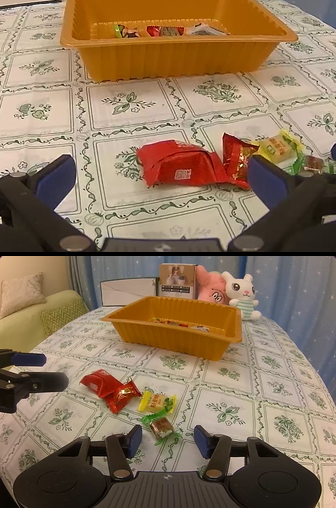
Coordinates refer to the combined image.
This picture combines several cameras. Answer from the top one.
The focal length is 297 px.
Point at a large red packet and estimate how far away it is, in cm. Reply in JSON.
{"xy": [181, 165], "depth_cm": 21.6}
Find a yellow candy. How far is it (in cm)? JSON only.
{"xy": [279, 147], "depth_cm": 24.9}
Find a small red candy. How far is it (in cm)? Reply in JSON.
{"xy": [238, 153], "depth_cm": 23.4}
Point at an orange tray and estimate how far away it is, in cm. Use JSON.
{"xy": [170, 61], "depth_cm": 33.2}
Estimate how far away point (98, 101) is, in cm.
30.9
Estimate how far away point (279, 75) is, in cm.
37.4
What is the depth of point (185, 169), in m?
0.217
